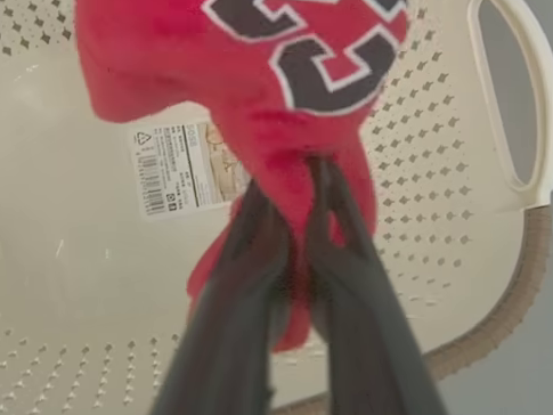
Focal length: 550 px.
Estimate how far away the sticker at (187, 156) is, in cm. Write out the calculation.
True size ≈ 5.7 cm
Endpoints: (182, 124), (197, 209)
Size in the image = √((197 − 182)² + (209 − 124)²) = 86 px
Depth = focal length × true size ÷ size in the image = 550 × 5.7 ÷ 86 = 36.5 cm
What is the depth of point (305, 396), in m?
0.218
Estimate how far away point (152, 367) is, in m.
0.275
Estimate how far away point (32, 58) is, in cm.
34.1
